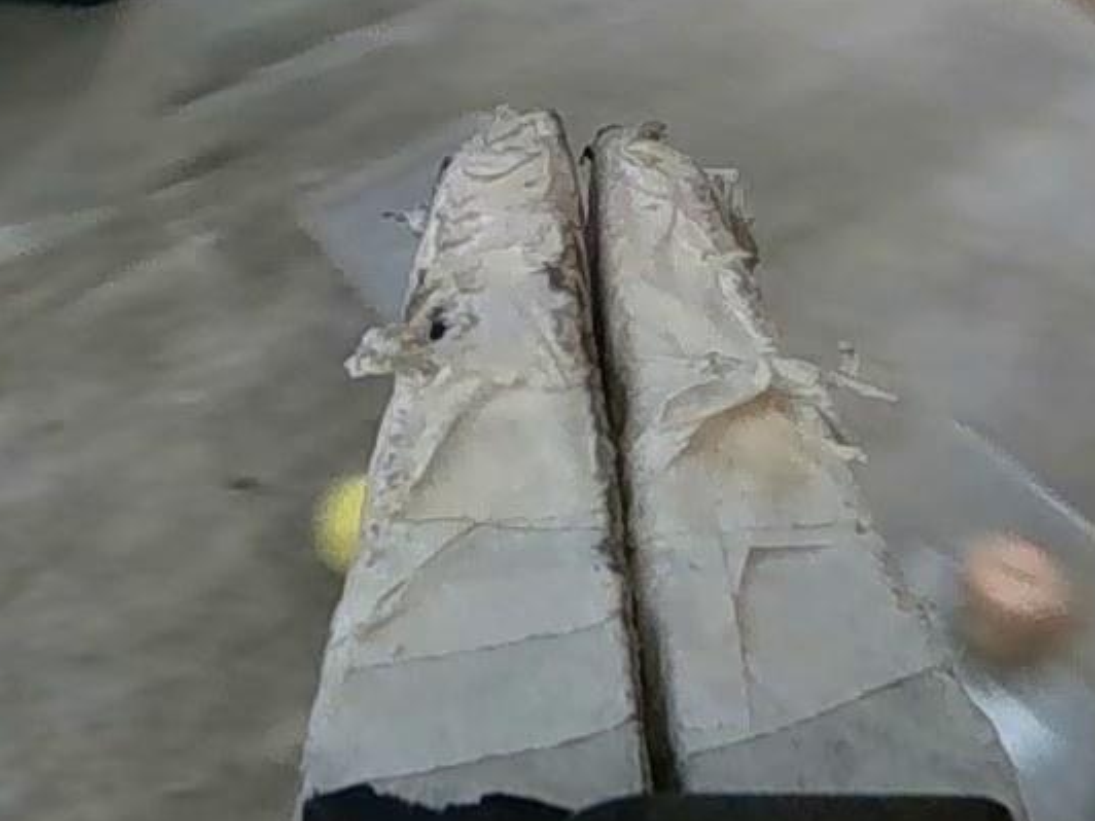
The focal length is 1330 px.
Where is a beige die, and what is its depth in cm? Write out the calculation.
Location: (1015, 597)
Edges: (1013, 533), (1013, 669)
Size in the image = 669 - 533 = 136 px
Actual size ~ 7.4 cm
Distance = focal length * actual size / size in the image = 1330 * 7.4 / 136 = 72.4 cm
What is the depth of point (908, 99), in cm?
106.7
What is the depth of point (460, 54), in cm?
117.4
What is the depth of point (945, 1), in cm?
115.1
